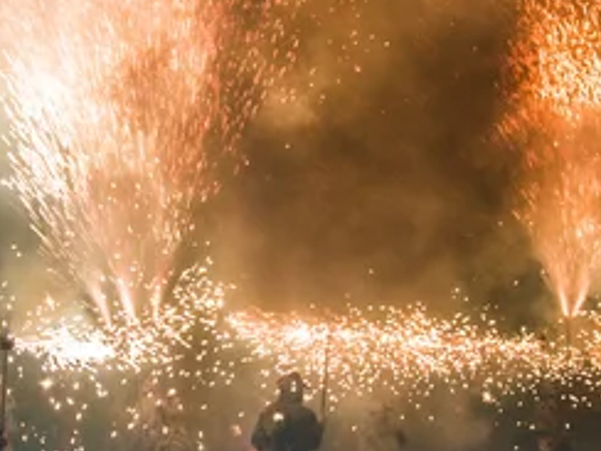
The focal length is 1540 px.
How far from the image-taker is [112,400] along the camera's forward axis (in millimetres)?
19684

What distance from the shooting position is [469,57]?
30.1 metres

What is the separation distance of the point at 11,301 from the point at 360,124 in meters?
8.77

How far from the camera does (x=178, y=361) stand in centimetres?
1995

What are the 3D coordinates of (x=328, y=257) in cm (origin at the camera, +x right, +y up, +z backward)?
(55, -63, -3087)

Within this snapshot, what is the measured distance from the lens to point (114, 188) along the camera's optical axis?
68.6ft

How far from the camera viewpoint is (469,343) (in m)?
29.7

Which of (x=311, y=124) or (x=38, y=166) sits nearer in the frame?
(x=38, y=166)

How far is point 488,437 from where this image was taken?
25135mm

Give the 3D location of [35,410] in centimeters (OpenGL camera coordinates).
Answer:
(-360, -252, -2090)

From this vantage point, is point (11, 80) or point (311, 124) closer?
point (11, 80)

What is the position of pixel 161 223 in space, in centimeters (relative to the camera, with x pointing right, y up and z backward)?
(-201, 3, -2221)

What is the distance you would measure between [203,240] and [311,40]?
4.44 meters

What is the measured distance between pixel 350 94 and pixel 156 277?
9.80m

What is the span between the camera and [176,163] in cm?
2201

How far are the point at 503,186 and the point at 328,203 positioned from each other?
367cm

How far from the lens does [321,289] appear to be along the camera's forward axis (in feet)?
100.0

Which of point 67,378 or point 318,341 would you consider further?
point 318,341

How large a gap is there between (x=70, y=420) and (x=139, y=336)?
1928mm

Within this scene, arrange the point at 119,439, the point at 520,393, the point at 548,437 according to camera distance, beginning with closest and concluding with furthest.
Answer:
the point at 119,439
the point at 548,437
the point at 520,393

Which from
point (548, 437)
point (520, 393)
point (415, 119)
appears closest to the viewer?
point (548, 437)

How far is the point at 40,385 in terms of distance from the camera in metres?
20.9

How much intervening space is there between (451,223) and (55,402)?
13.3 m
